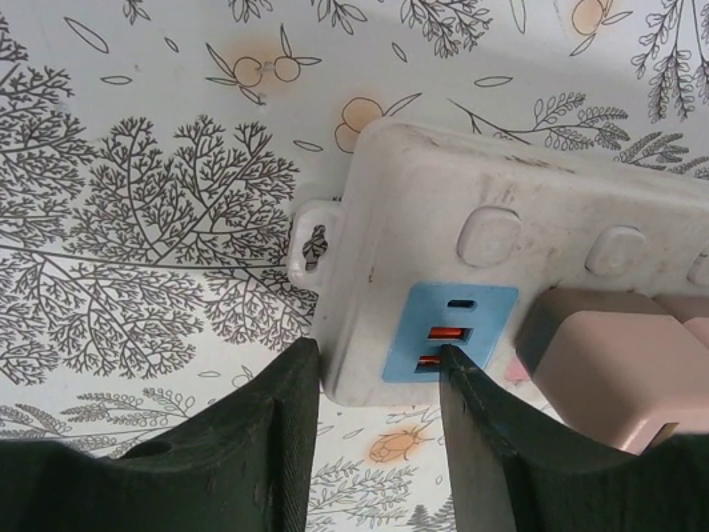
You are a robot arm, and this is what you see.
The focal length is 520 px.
how far the surface at column 73, row 510 from the surface at column 425, row 295
(Unit: mm) Format: JSON
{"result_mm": 103}
What's the distance from my viewpoint to the surface at column 425, row 295 in mm? Format: JSON
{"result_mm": 133}
Of the two, the surface at column 13, row 388 and the surface at column 21, row 220, which one is farther back? Format: JSON
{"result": "surface at column 13, row 388"}
the depth at the surface at column 73, row 510 in mm? Format: JSON
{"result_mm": 39}
The surface at column 564, row 399 is how far from the camera in mm? Format: JSON
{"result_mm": 131}
Give the depth of the surface at column 441, row 387 relative to the camera. (Unit: mm) Format: JSON
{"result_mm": 134}
What depth does the camera see the surface at column 117, row 6 at in mm? Format: JSON
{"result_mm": 112}
Let me check the distance from the surface at column 564, row 399 to the surface at column 441, row 387. (Unit: mm) Format: JSON
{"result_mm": 32}
